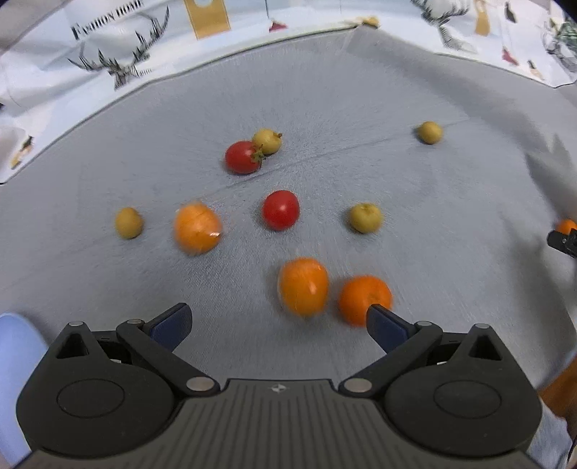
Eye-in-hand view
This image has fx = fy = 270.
the red tomato located at (281, 209) breadth - 2.8 centimeters
the red tomato located at (281, 209) distance to camera - 19.6 centimeters
depth to the small yellow-green fruit located at (129, 223) - 20.3 centimeters
measured depth of the bare orange located at (361, 292) - 17.4 centimeters
